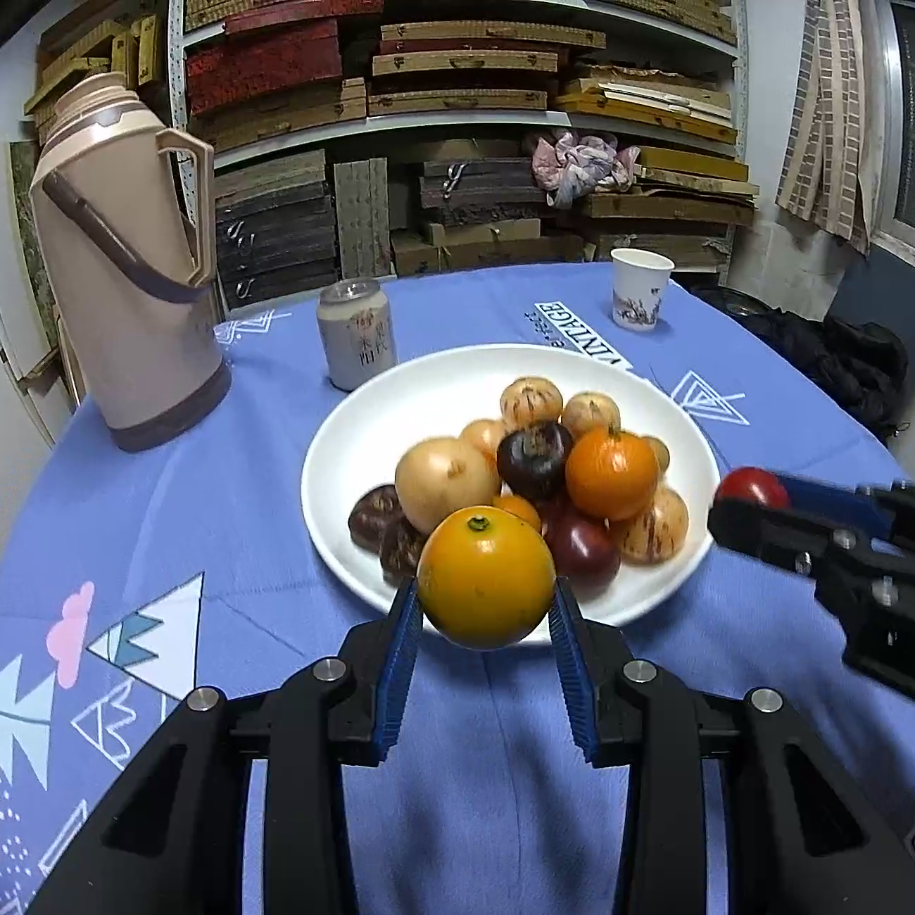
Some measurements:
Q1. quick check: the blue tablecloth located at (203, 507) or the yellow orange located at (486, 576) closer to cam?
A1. The yellow orange.

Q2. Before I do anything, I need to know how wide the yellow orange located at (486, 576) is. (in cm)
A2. 3.5 centimetres.

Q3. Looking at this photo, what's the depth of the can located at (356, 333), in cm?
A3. 33.2 centimetres.

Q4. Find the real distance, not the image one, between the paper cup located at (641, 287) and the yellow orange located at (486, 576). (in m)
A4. 0.428 metres.

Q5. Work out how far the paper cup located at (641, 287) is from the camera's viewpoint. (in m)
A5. 0.417 metres.

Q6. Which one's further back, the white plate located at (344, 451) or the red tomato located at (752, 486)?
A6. The white plate.

